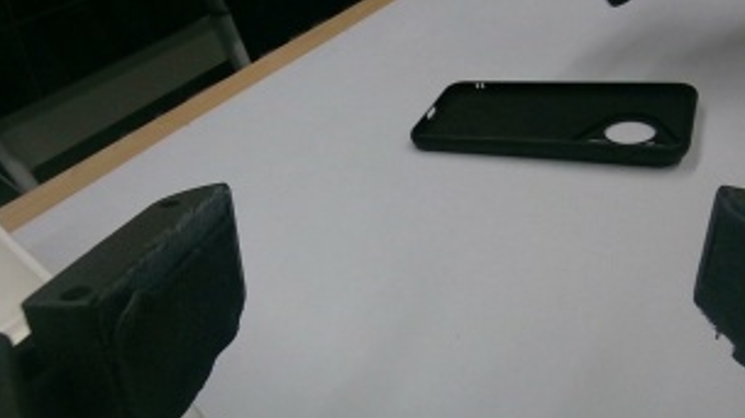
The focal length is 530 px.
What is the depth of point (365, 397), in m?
0.21
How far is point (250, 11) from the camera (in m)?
2.22
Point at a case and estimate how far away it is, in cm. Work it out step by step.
Location: (558, 123)
Edges: (419, 121), (692, 126)
Size in the image = √((692 - 419)² + (126 - 121)²) = 273 px
Real size ≈ 17.1 cm
Distance from the camera = focal length × real size / size in the image = 530 × 17.1 / 273 = 33.2 cm
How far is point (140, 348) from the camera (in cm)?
6.7
